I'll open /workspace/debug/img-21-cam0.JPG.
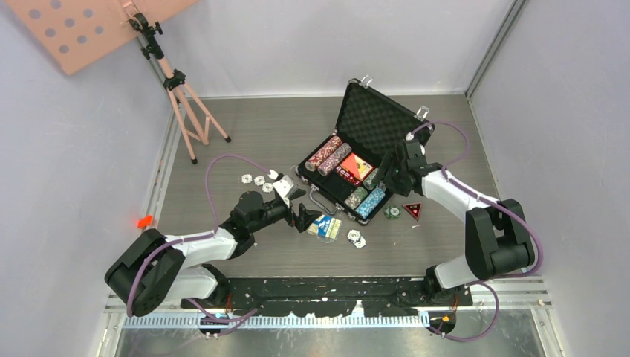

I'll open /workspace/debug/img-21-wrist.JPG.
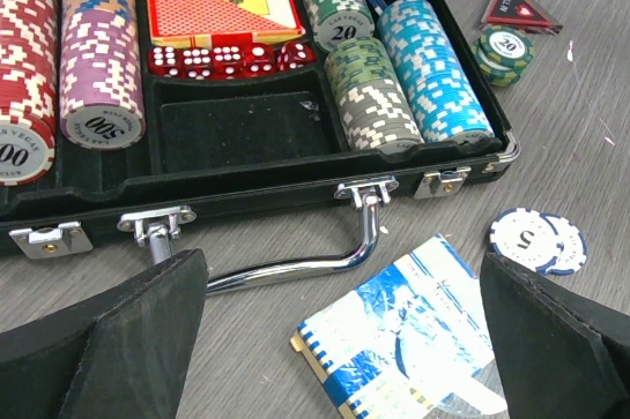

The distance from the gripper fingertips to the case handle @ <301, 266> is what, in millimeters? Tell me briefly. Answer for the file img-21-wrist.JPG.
Close to 108 millimeters.
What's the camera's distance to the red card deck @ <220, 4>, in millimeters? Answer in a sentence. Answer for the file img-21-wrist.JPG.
It's roughly 315 millimeters from the lens.
